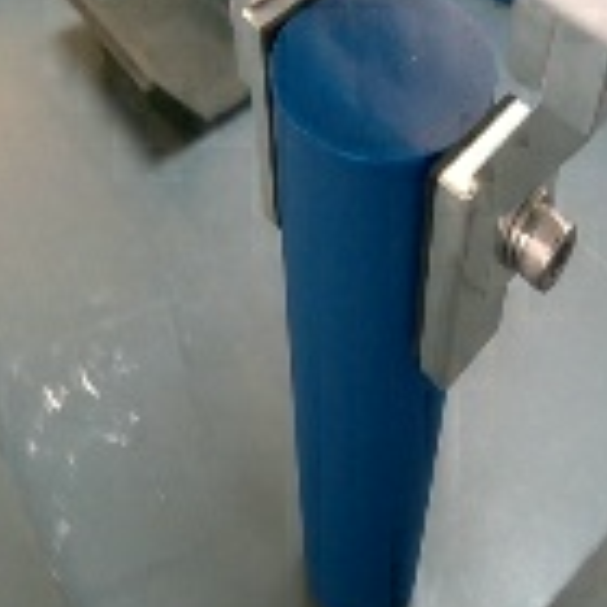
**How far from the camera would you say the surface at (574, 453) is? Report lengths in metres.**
0.257

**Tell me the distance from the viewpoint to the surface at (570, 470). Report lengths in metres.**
0.254

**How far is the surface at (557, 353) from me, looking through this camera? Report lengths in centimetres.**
28.3

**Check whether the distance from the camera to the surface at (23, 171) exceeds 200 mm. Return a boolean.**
true

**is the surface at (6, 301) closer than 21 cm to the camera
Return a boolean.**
false

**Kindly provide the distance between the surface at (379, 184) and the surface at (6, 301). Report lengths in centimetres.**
25.3

